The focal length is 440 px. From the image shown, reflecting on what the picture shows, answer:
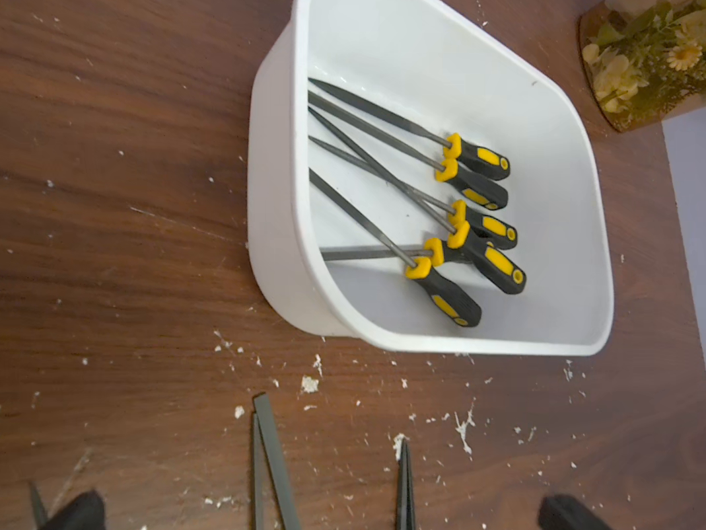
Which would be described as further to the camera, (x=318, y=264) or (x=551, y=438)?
(x=551, y=438)

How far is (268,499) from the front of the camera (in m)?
0.20

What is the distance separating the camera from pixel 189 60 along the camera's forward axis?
203mm

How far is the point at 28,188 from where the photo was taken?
15.3 cm

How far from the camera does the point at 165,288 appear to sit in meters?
0.18

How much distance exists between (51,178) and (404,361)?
197 millimetres

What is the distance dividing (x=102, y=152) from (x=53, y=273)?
0.05 metres

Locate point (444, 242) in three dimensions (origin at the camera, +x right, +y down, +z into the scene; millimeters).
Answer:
(56, -13, 286)

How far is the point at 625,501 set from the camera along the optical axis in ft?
1.38

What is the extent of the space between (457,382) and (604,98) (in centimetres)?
39.4

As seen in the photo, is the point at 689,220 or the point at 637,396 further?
the point at 689,220

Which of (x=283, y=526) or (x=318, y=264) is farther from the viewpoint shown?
(x=283, y=526)

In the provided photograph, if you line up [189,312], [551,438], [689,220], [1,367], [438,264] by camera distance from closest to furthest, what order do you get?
[1,367] < [189,312] < [438,264] < [551,438] < [689,220]

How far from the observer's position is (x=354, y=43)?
237mm

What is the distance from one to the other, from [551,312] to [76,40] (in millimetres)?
307

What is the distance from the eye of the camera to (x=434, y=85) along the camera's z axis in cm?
27.9

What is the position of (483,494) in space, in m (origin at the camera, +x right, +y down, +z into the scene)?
(0.080, 0.135, 0.293)

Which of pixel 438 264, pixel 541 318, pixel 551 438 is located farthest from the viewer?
pixel 551 438

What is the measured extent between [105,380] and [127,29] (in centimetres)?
14.0

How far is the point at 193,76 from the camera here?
20.3 centimetres

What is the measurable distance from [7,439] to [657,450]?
1.840 ft

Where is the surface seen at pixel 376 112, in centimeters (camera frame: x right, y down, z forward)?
(1.3, -8.7, 27.2)

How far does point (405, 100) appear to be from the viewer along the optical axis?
0.939 feet
